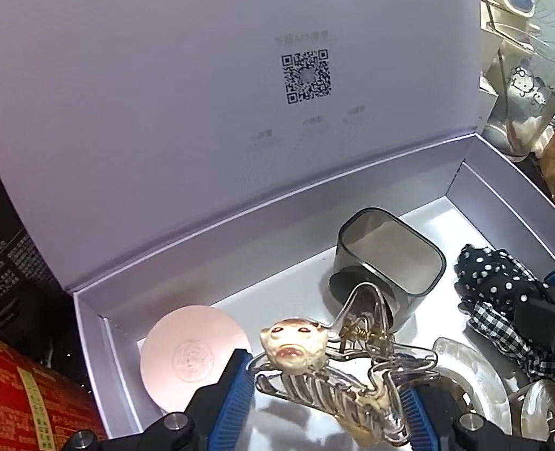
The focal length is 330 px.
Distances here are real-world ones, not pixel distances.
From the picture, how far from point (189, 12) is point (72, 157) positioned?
56mm

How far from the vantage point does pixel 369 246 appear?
0.423 feet

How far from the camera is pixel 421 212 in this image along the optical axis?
7.63 inches

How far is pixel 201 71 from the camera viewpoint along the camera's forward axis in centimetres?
9.6

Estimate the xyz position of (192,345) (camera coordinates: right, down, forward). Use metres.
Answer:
(-0.036, 0.048, 0.126)

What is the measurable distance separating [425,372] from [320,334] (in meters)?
0.04

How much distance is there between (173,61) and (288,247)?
97 millimetres

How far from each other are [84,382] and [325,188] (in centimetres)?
15.4

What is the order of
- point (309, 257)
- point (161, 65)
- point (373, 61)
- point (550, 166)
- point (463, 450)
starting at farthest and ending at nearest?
point (550, 166), point (309, 257), point (373, 61), point (161, 65), point (463, 450)

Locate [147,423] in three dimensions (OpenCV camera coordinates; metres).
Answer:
(-0.053, 0.073, 0.104)

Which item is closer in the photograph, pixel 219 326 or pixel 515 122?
pixel 219 326

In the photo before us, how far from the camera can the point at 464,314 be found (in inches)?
5.95

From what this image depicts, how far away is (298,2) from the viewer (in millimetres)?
96

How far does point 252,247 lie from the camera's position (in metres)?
0.14

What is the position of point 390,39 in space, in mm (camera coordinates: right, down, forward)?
(43, -79, 116)

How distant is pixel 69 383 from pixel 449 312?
0.629ft

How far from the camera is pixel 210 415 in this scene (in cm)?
7.6

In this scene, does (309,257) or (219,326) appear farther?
(309,257)

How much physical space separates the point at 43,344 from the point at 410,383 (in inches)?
6.80

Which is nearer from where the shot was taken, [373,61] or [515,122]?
[373,61]

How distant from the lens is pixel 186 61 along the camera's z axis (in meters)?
0.09

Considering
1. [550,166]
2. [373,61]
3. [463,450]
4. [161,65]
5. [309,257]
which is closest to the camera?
[463,450]

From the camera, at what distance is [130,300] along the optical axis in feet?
0.40
